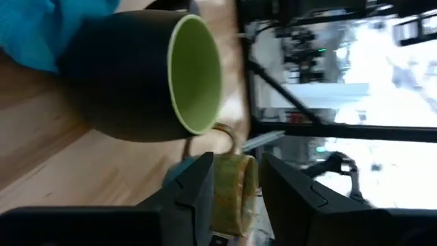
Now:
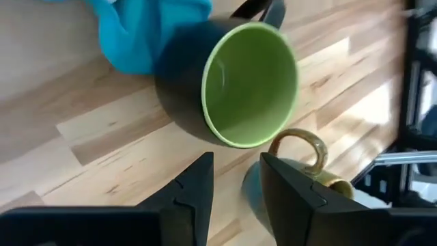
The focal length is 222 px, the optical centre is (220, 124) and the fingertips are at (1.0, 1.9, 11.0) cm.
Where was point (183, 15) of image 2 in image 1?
[92, 5]
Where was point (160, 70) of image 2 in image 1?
[72, 65]
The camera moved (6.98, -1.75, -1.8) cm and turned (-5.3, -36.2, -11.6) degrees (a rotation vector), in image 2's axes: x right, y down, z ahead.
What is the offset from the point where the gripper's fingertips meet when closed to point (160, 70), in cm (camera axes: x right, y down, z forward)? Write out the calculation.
Match in image 1: (72, 65)
Lens distortion: small
Corrected for the turn = (72, 65) rotated by (5.3, 36.2, 11.6) degrees = (242, 41)
Disparity in x = 242 - 160 = 82 px
Pixels from centre = 242 - 220 = 22 px
Depth = (focal length × move right - pixels from centre × move ahead) / disparity = (222 × 6.98 - 22 × (-1.8)) / 82 = (1549.56 - (-39.6)) / 82 = 1589.16 / 82 = 19.4 cm
Right of the camera = (x - centre x) × depth / focal length = (160 - 220) × 19.4 / 222 = -5.2 cm
Down from the camera = (y - centre y) × depth / focal length = (70 - 124) × 19.4 / 222 = -4.7 cm
Offset = (right, down, depth) - fingertips = (-5.2, -4.7, 19.4) - (1.0, 1.9, 11.0) = (-6.2, -6.6, 8.4) cm
Would closing now pinch that exact spot? no
